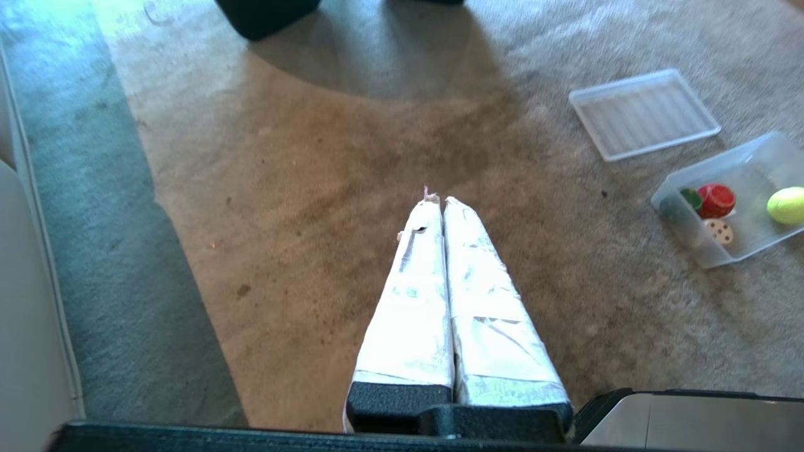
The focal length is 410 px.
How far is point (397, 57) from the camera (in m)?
0.94
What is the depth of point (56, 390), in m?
0.47
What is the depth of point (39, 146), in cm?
84.5
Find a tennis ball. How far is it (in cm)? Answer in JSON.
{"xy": [786, 204], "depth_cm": 73.4}
